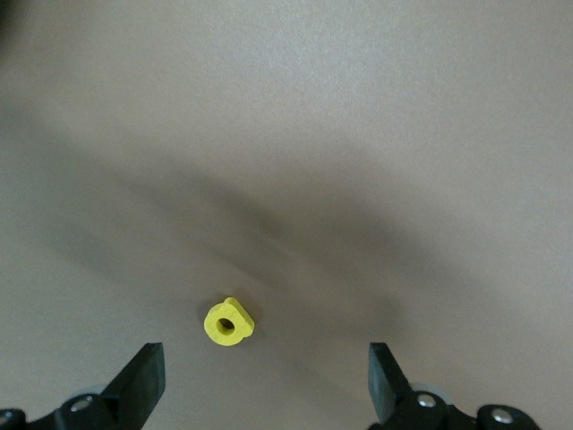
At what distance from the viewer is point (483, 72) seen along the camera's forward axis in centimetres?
15.7

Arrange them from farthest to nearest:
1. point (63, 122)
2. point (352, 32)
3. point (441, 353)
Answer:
point (441, 353) > point (63, 122) > point (352, 32)

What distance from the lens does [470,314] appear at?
191 millimetres

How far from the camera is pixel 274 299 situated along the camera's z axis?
197 mm

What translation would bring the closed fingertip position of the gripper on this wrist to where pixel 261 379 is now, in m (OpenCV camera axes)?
(-0.007, 0.037, 0.049)

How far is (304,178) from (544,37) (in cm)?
12.3

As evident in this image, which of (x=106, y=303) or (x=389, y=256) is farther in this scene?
(x=106, y=303)

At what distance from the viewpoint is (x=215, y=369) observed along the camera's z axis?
0.21 m

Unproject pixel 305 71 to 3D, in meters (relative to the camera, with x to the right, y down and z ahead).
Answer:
(0.008, -0.069, 0.162)

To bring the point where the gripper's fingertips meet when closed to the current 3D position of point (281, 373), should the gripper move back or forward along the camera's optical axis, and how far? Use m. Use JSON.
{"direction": "forward", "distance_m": 0.047}

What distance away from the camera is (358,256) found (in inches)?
7.34

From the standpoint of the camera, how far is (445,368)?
0.20 m

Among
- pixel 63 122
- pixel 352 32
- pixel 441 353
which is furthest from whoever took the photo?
pixel 441 353

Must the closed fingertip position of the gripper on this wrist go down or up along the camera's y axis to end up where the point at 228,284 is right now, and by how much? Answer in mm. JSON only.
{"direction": "up", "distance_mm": 25}

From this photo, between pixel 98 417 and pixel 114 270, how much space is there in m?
0.12

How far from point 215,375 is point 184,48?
18.6cm

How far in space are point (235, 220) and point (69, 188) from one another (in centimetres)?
9.2

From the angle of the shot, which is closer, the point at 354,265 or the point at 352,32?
the point at 352,32

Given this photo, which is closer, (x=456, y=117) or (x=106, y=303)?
(x=456, y=117)

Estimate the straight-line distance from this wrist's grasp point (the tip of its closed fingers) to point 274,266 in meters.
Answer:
0.04

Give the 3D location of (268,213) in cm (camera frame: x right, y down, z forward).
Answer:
(-1.1, -0.3, 18.3)

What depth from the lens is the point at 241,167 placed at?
17.7 centimetres

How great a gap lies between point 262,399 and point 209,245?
10.6 centimetres

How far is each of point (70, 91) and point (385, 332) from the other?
0.692ft

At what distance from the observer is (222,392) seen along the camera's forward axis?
8.62 inches

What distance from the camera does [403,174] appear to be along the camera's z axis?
172 millimetres

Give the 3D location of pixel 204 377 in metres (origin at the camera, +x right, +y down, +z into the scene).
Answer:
(-0.053, 0.099, 0.216)
